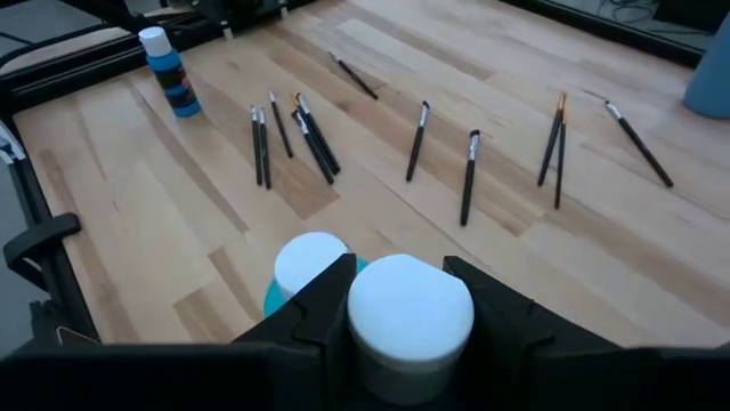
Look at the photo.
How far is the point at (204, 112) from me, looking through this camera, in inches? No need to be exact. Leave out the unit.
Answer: 19
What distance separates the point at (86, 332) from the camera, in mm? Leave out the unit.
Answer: 287
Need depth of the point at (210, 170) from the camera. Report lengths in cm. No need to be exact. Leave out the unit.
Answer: 40
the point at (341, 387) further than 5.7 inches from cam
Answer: no
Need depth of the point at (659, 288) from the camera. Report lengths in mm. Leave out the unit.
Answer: 298
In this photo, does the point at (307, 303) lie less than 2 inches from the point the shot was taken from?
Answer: no
